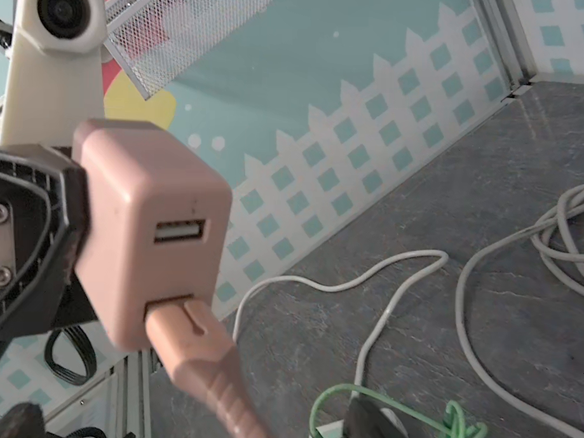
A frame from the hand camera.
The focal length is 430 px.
Next, the distance between point (x=381, y=144) and the pink square plastic charger block at (x=150, y=212).
(a) 68.5 centimeters
(b) 33.1 centimeters
(c) 16.0 centimeters
(d) 141.6 centimeters
Answer: (a) 68.5 centimeters
whats closer to the camera point (x=570, y=203) or point (x=446, y=137)
(a) point (x=570, y=203)
(b) point (x=446, y=137)
Answer: (a) point (x=570, y=203)
Can you tell how far the pink square plastic charger block at (x=150, y=212) is from the camera?
(a) 5.0 centimeters
(b) 8.2 centimeters
Answer: (b) 8.2 centimeters
